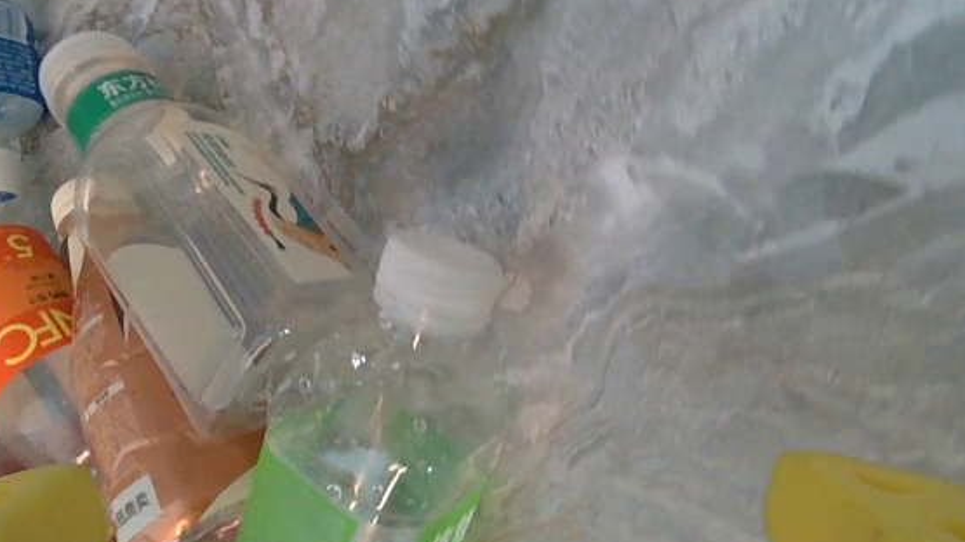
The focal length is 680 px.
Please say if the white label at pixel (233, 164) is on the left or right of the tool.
left
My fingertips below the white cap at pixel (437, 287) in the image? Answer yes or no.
yes
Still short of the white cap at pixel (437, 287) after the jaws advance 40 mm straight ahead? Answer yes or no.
yes
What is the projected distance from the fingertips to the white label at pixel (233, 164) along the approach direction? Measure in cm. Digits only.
14.3
